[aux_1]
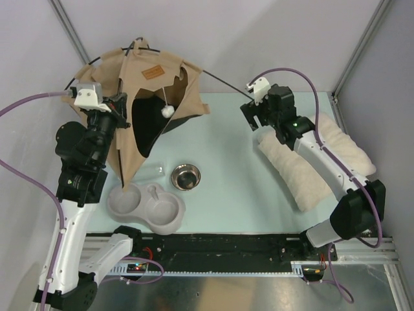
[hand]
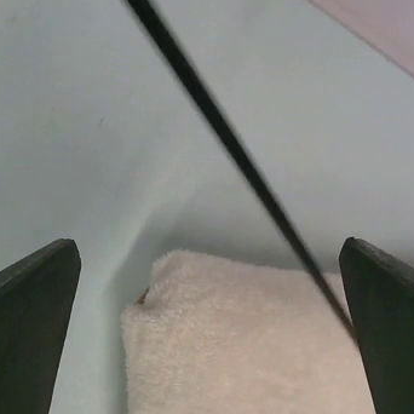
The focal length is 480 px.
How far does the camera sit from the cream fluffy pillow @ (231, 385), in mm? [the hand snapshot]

279 mm

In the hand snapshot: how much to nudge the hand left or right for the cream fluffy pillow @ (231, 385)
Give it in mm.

13 mm to the right

